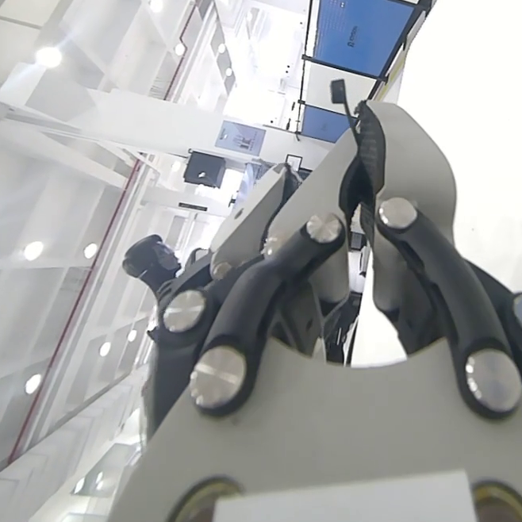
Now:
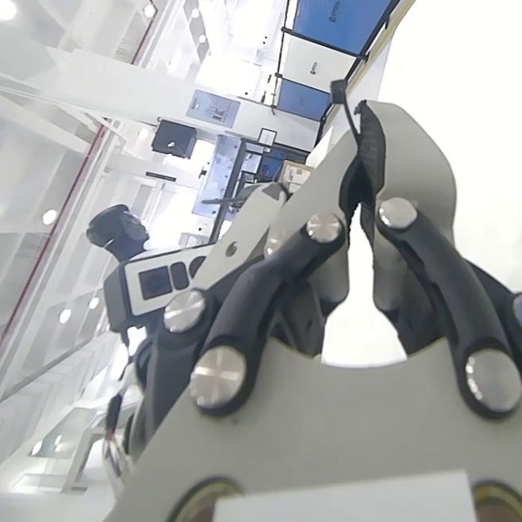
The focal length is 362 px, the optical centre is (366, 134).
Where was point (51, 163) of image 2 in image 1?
[92, 199]
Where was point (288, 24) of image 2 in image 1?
[308, 52]
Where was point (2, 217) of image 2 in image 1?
[48, 252]
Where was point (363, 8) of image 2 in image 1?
[380, 31]
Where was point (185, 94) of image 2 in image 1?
[214, 126]
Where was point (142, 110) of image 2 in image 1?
[174, 143]
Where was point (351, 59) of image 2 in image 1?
[372, 81]
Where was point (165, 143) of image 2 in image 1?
[196, 173]
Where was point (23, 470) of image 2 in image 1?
[66, 508]
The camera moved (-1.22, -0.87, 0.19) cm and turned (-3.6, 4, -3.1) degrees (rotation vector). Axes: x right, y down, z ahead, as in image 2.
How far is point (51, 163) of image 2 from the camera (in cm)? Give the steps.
Same point in image 1: (92, 199)
Lens distortion: too large to triangulate
Depth ≈ 526.5 cm
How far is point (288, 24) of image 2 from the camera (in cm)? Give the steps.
Same point in image 1: (308, 52)
Lens distortion: small
Corrected for the turn = (308, 52) rotated by (3.6, -4, 3.1) degrees = (286, 23)
Parallax in x = 286 − 288 = -2 px, too small to triangulate
Depth ≈ 366.2 cm
